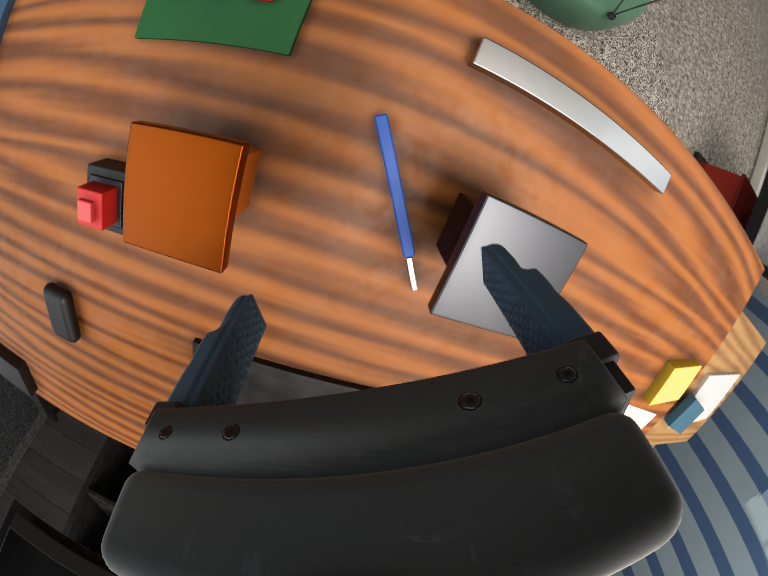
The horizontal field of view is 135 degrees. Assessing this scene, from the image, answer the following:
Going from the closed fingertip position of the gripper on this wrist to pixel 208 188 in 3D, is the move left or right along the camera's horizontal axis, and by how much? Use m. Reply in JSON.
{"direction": "left", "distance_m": 0.108}

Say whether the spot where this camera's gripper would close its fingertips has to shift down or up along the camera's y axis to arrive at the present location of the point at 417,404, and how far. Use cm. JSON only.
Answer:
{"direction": "down", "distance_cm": 2.2}

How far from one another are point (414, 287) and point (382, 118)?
17.1cm

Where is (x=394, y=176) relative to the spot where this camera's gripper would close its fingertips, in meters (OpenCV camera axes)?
(0.017, -0.100, 0.127)

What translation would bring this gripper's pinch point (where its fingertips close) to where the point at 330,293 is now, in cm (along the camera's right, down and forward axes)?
(-5.0, 0.6, 19.5)

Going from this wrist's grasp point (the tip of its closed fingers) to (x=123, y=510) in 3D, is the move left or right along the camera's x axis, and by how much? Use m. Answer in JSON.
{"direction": "left", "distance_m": 0.046}

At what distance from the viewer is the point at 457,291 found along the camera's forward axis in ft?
0.74

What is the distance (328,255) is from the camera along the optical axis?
326mm

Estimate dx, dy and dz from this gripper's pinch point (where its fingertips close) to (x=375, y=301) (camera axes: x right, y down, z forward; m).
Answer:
(-0.001, 0.015, 0.202)

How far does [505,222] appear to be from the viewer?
202mm

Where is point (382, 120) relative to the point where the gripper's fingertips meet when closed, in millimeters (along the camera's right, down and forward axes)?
(7, -144, 102)

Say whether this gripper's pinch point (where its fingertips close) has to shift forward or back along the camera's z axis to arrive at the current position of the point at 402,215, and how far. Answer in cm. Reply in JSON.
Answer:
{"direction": "forward", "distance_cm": 14.6}

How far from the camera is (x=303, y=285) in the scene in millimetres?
342

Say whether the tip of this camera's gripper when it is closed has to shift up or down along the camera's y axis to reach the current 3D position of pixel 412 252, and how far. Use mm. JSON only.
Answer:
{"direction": "up", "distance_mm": 35}

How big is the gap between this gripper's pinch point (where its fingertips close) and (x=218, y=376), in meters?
0.08

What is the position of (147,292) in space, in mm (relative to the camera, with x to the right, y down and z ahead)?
(-300, 6, 336)

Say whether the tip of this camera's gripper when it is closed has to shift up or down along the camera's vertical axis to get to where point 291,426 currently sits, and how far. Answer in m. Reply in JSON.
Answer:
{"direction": "down", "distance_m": 0.028}

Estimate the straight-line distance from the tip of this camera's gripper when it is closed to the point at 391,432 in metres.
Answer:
0.10
